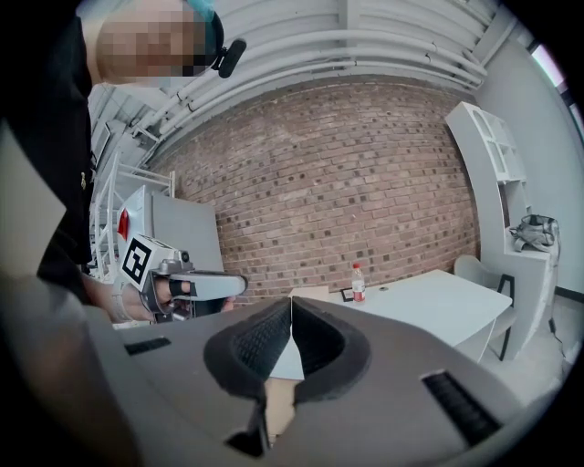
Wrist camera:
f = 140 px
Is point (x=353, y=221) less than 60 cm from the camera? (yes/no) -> no
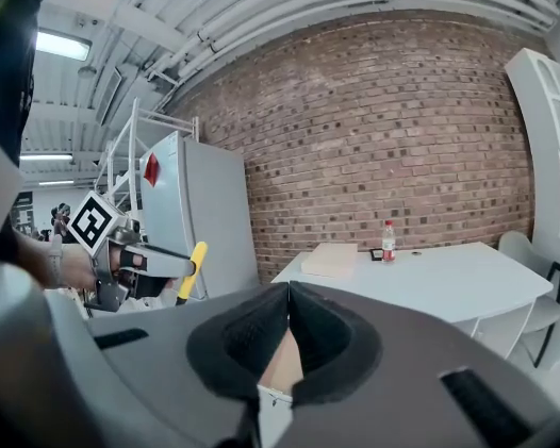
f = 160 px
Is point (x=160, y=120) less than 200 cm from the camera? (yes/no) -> yes
